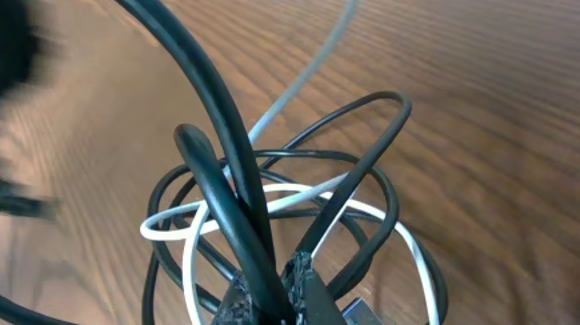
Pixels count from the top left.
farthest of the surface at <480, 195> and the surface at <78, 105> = surface at <78, 105>
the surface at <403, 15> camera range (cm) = 33.2
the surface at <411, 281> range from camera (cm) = 22.5
